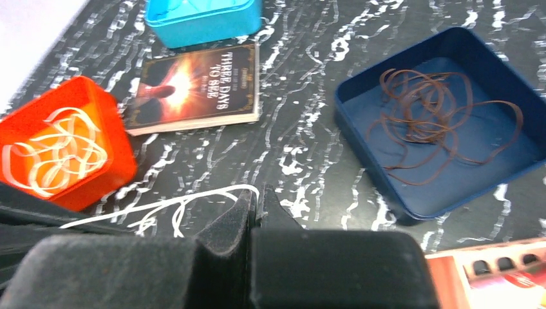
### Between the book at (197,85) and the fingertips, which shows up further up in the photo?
the book at (197,85)

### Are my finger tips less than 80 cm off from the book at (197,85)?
yep

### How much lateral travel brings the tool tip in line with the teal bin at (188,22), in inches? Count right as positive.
-4.9

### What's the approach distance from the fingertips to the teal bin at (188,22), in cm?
37.2

